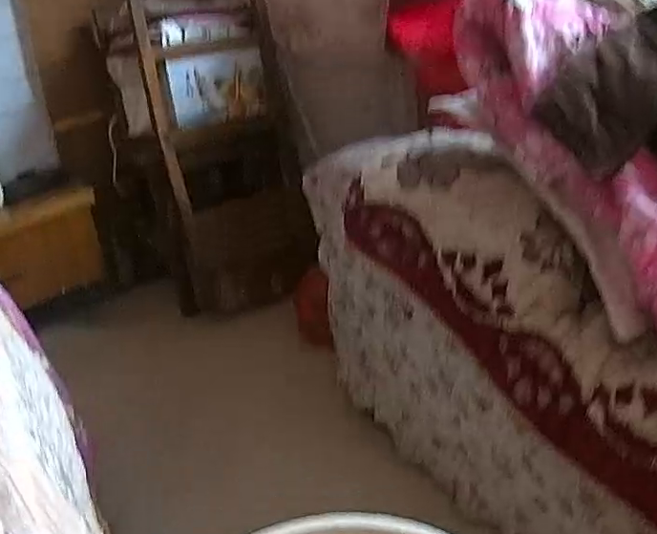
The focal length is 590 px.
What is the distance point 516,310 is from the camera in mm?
612

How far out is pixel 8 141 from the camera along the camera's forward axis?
5.291 feet

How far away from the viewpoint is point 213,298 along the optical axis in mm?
1525

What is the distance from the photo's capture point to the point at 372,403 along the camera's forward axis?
3.398 ft

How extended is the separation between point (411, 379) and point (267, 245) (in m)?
0.794

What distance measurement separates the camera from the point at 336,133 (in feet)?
5.437

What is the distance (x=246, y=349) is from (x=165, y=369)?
0.204 metres

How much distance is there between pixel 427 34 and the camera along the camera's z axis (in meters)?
0.941

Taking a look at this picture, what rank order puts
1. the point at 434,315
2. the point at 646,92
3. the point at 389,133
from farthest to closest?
1. the point at 389,133
2. the point at 434,315
3. the point at 646,92

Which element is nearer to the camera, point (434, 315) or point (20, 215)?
point (434, 315)

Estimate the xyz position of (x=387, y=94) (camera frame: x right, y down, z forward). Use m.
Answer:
(0.173, -0.503, 1.640)

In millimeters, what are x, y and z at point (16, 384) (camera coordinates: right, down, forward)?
(-314, 108, 525)

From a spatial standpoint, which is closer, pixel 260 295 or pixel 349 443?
pixel 349 443

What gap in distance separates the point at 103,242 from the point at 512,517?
4.896 ft

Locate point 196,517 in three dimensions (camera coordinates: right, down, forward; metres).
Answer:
(-0.222, 0.419, 0.907)

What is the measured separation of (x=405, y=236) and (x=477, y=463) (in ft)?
1.051

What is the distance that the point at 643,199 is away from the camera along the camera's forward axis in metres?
0.500

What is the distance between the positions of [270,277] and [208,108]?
48.8 cm

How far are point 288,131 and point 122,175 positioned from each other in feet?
1.774

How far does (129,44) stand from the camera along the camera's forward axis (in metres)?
1.380

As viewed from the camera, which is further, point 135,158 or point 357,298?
point 135,158

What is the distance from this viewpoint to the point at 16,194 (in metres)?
1.578

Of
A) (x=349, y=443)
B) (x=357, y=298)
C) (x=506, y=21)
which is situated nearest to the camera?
(x=506, y=21)
